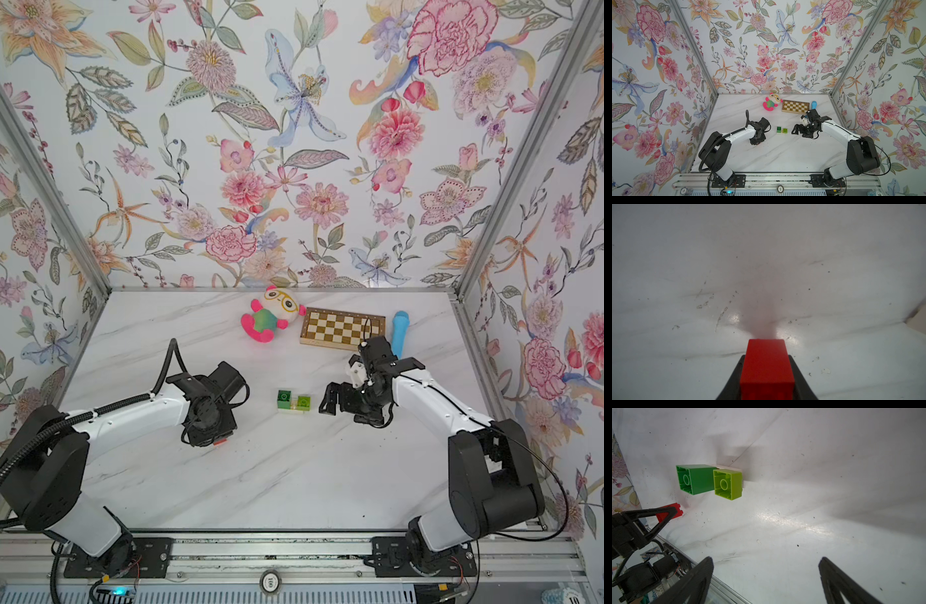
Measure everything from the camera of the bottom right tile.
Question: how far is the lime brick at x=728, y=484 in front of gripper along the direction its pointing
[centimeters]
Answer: Around 6.8 centimeters.

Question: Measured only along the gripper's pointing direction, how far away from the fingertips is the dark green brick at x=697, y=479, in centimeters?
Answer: Around 7.4 centimeters.

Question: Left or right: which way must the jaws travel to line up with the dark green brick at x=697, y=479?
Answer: Left.

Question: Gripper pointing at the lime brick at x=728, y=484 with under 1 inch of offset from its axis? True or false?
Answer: False.

